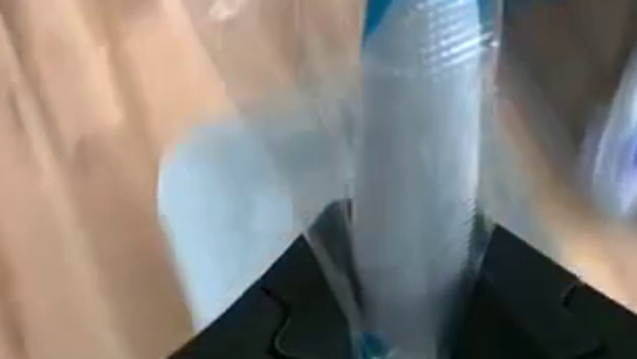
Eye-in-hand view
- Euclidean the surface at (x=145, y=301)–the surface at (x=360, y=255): 28.6 centimeters
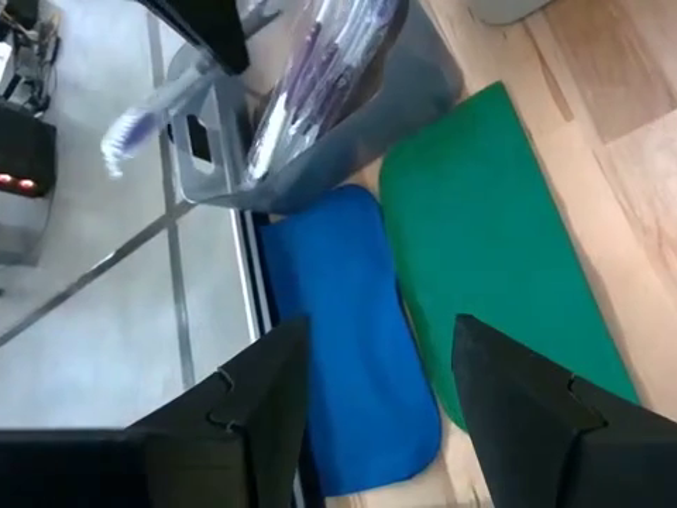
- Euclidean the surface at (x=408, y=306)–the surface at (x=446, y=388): 5.4 centimeters
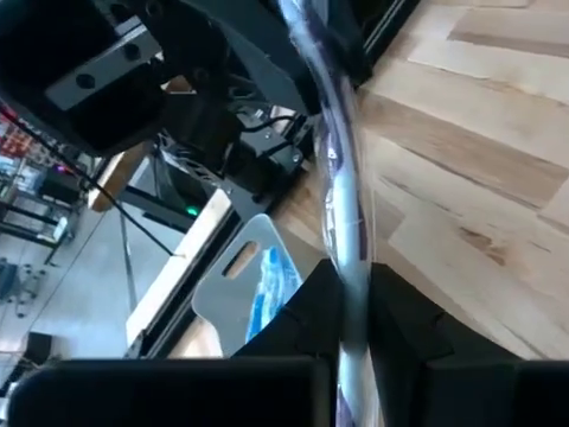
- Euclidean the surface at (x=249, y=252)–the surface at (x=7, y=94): 32.6 centimeters
